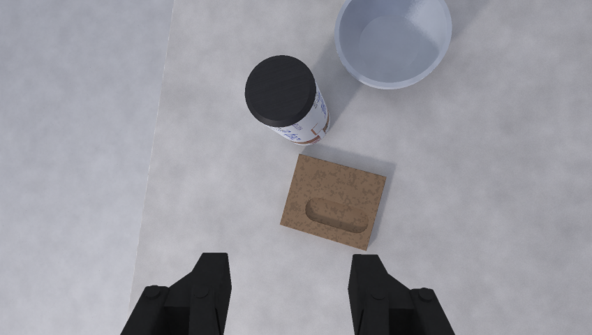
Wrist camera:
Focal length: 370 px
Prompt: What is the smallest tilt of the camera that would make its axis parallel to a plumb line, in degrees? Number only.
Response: 10

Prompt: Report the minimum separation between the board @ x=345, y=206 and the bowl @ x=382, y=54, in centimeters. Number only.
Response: 8

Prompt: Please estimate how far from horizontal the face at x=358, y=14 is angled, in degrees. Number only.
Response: 49

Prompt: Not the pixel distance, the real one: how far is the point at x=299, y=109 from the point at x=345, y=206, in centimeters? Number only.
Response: 15

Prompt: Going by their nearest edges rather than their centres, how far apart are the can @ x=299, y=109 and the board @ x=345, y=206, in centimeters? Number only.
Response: 1

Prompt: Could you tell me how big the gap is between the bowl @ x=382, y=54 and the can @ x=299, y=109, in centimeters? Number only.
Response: 4

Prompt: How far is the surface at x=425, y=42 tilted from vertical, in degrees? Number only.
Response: 54

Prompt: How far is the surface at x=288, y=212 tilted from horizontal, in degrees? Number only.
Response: 0

